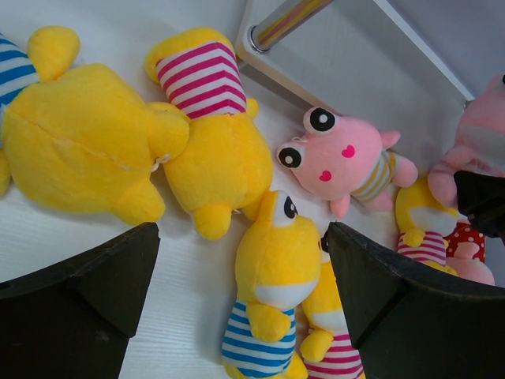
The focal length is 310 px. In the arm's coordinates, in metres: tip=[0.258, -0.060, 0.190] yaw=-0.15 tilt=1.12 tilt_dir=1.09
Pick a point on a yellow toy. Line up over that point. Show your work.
Yellow toy: pixel (222, 174)
Spot straight below the gripper: (167, 231)
Error right in the image: about 0.044 m
Error up in the image: about 0.049 m
Image right, in the arm's axes = (cos(yaw), sin(yaw)) = (cos(-0.15), sin(-0.15)) = (0.989, -0.149)
Image up, in the arm's axes = (-sin(yaw), cos(yaw)) = (0.149, 0.989)
Move = error right * image right + error up * image up = 0.044 * (0.989, -0.149) + 0.049 * (0.149, 0.989) = (0.051, 0.042) m
New position = tip + move = (0.258, -0.060) + (0.051, 0.042) = (0.309, -0.018) m
Length of the move = sqrt(0.051^2 + 0.042^2) = 0.066 m
Lined up to begin with (within 0.02 m)? 0.066 >= 0.02, so no
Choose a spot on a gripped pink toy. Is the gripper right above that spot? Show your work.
Gripped pink toy: pixel (341, 161)
Spot straight below the gripper: (167, 231)
Error right in the image: about 0.195 m
Error up in the image: about 0.079 m
Image right, in the arm's axes = (cos(yaw), sin(yaw)) = (cos(-0.15), sin(-0.15)) = (0.989, -0.149)
Image up, in the arm's axes = (-sin(yaw), cos(yaw)) = (0.149, 0.989)
Move = error right * image right + error up * image up = 0.195 * (0.989, -0.149) + 0.079 * (0.149, 0.989) = (0.205, 0.049) m
New position = tip + move = (0.258, -0.060) + (0.205, 0.049) = (0.463, -0.011) m
Length of the move = sqrt(0.205^2 + 0.049^2) = 0.211 m
Lined up (within 0.02 m)? 0.211 >= 0.02, so no
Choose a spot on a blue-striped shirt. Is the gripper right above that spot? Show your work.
Blue-striped shirt: pixel (256, 358)
Spot straight below the gripper: (167, 231)
Error right in the image: about 0.091 m
Error up in the image: about -0.119 m
Image right, in the arm's axes = (cos(yaw), sin(yaw)) = (cos(-0.15), sin(-0.15)) = (0.989, -0.149)
Image up, in the arm's axes = (-sin(yaw), cos(yaw)) = (0.149, 0.989)
Move = error right * image right + error up * image up = 0.091 * (0.989, -0.149) + (-0.119) * (0.149, 0.989) = (0.072, -0.131) m
New position = tip + move = (0.258, -0.060) + (0.072, -0.131) = (0.330, -0.191) m
Length of the move = sqrt(0.072^2 + (-0.131)^2) = 0.149 m
Lined up (within 0.02 m)? 0.149 >= 0.02, so no
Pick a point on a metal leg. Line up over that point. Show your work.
Metal leg: pixel (282, 16)
Spot straight below the gripper: (167, 231)
Error right in the image: about 0.081 m
Error up in the image: about 0.188 m
Image right, in the arm's axes = (cos(yaw), sin(yaw)) = (cos(-0.15), sin(-0.15)) = (0.989, -0.149)
Image up, in the arm's axes = (-sin(yaw), cos(yaw)) = (0.149, 0.989)
Move = error right * image right + error up * image up = 0.081 * (0.989, -0.149) + 0.188 * (0.149, 0.989) = (0.108, 0.174) m
New position = tip + move = (0.258, -0.060) + (0.108, 0.174) = (0.366, 0.114) m
Length of the move = sqrt(0.108^2 + 0.174^2) = 0.205 m
Lined up to begin with (within 0.02 m)? 0.205 >= 0.02, so no
